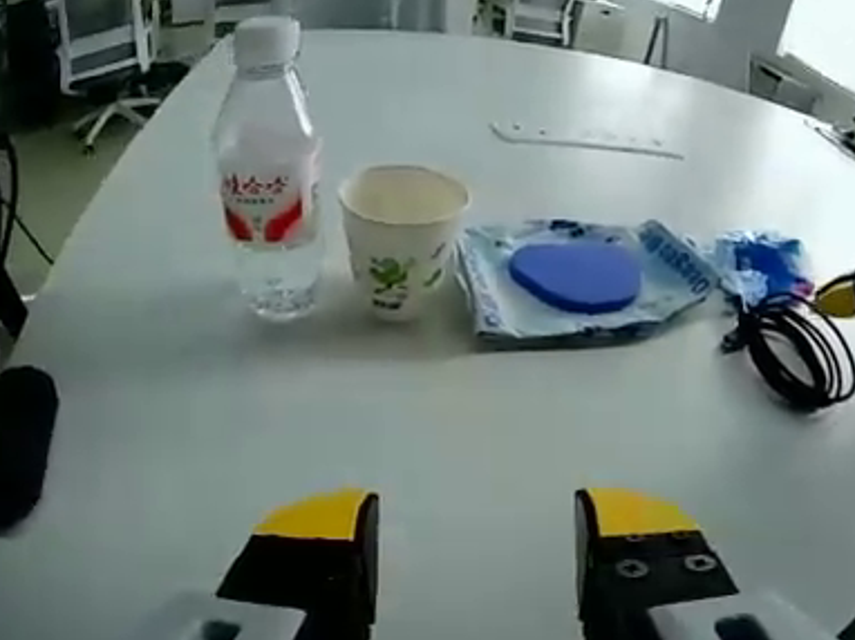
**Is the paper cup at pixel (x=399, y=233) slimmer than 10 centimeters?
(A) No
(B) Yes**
B

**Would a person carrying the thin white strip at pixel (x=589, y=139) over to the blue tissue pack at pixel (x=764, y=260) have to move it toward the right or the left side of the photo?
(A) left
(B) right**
B

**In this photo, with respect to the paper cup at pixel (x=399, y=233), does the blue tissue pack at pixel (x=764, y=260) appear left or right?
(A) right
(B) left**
A

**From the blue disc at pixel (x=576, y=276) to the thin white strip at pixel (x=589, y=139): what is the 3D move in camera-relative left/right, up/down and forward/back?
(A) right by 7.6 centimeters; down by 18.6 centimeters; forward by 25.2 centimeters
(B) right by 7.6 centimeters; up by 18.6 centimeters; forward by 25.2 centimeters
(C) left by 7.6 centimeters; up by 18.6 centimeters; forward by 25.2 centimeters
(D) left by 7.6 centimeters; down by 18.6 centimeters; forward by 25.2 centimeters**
B

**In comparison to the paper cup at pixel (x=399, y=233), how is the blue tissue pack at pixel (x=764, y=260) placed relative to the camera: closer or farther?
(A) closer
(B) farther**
B

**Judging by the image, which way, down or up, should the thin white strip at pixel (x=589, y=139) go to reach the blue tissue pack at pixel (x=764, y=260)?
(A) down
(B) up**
A

